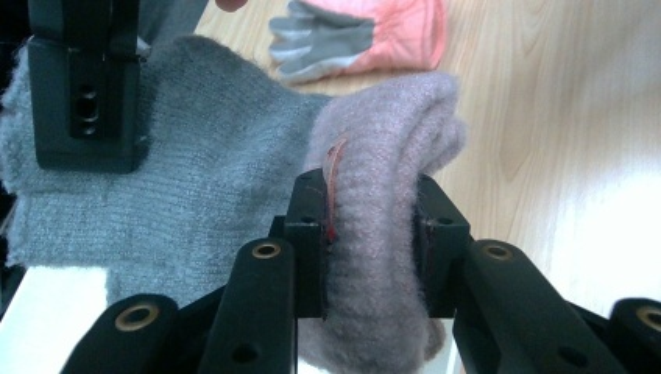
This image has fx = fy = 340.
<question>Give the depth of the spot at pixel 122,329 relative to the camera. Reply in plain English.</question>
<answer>About 2.1 inches from the camera.</answer>
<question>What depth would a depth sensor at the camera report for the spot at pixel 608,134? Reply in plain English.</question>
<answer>10.4 inches from the camera.</answer>
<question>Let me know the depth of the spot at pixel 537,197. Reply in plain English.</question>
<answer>10.5 inches.</answer>
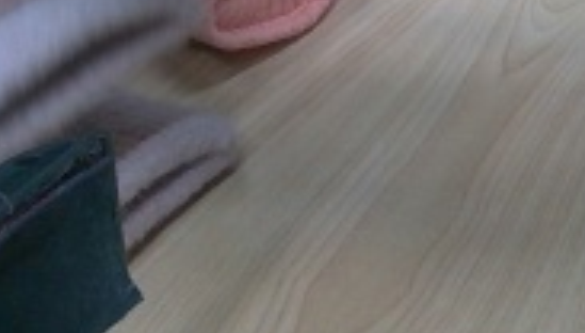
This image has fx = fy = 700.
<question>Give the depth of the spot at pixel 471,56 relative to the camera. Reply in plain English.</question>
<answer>About 9.6 inches from the camera.</answer>
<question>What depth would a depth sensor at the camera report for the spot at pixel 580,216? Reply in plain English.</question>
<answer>6.9 inches from the camera.</answer>
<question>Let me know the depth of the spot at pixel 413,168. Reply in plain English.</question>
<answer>7.9 inches.</answer>
